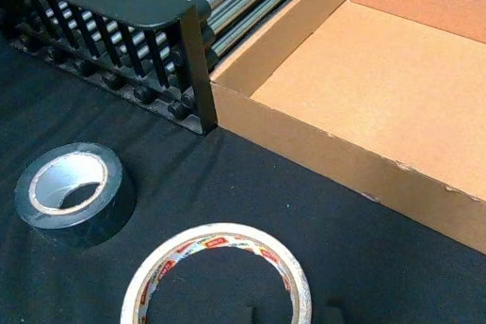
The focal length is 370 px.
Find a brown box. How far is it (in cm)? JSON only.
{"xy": [422, 91], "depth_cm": 27.6}
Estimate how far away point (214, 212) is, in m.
0.220
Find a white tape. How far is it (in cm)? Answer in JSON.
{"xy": [218, 234], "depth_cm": 20.7}
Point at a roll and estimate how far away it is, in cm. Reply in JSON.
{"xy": [75, 167], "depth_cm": 22.1}
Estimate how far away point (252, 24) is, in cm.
25.2
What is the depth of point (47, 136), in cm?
25.9
